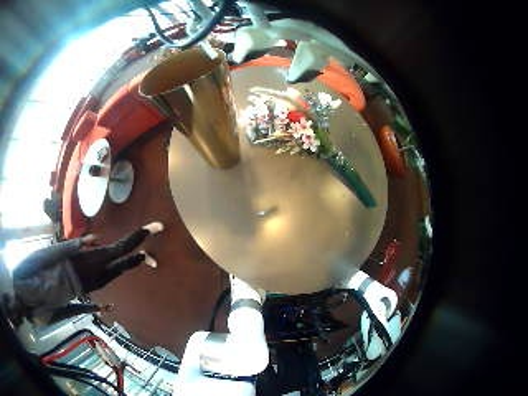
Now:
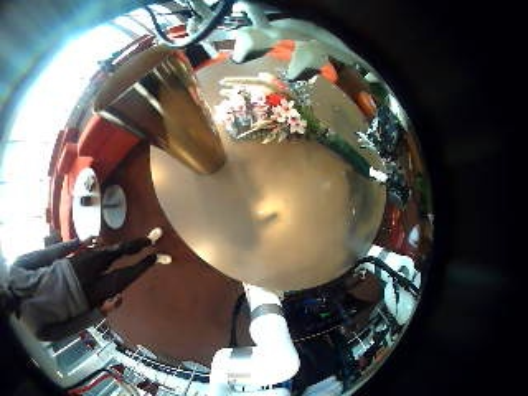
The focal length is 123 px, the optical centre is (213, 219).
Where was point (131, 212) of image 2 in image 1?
[136, 188]
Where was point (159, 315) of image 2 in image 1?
[142, 295]
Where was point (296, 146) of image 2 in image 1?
[305, 161]
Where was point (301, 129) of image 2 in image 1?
[313, 147]
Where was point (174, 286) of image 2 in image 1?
[163, 269]
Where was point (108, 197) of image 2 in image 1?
[117, 170]
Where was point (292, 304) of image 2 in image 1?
[272, 307]
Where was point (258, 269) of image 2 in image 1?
[247, 264]
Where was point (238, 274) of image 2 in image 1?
[228, 265]
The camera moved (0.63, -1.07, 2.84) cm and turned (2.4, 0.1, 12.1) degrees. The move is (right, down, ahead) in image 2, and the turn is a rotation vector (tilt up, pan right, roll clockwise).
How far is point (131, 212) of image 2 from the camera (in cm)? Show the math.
In image 1: (136, 188)
Lens distortion: too large to triangulate
Depth by eye ≈ 135.5 cm
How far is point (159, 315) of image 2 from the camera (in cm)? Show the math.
In image 1: (142, 295)
Lens distortion: too large to triangulate
Depth by eye ≈ 136.8 cm
